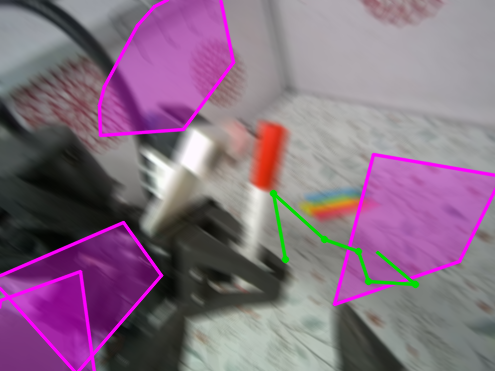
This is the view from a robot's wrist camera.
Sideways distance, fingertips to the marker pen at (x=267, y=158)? Right: 0.005m
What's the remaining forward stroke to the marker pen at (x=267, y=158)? 0.064m
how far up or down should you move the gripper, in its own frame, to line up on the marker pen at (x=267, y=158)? Up: 0.044m
